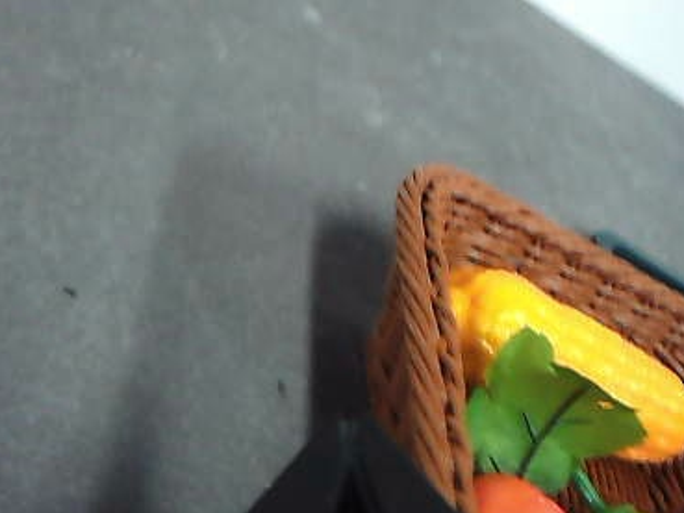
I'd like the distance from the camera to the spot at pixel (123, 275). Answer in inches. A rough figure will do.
Approximately 11 inches.
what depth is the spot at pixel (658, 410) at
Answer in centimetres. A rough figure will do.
I'd say 32 centimetres.
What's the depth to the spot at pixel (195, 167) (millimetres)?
About 331 millimetres.
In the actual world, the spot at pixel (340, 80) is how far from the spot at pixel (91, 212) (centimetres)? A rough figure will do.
Somewhere around 20 centimetres.
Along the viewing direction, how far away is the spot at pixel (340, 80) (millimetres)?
I'd say 450 millimetres.
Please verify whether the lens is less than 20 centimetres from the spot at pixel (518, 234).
No
